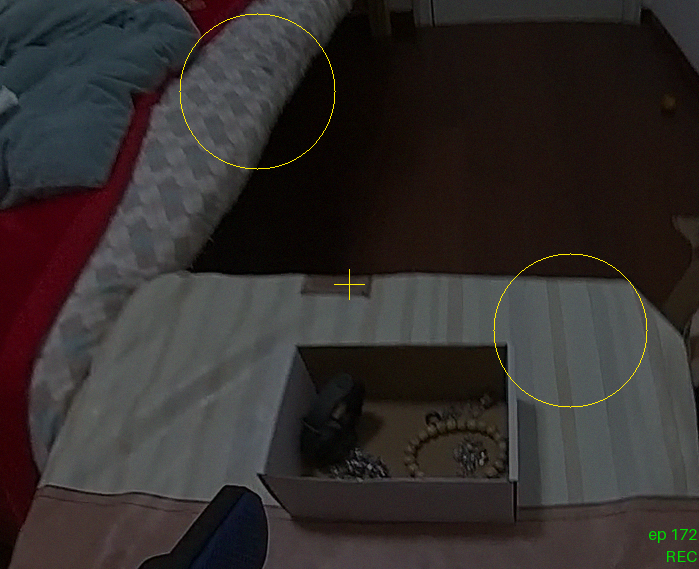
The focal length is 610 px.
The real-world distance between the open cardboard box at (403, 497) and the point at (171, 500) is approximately 22 centimeters.
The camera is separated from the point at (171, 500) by 49 centimeters.
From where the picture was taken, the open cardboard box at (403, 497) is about 40 centimeters away.
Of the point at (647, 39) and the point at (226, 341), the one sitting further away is the point at (647, 39).
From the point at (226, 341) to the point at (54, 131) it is 49 centimeters.
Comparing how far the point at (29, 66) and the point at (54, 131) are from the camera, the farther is the point at (29, 66).
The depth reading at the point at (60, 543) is 48 centimeters.
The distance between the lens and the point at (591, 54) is 195 centimeters.
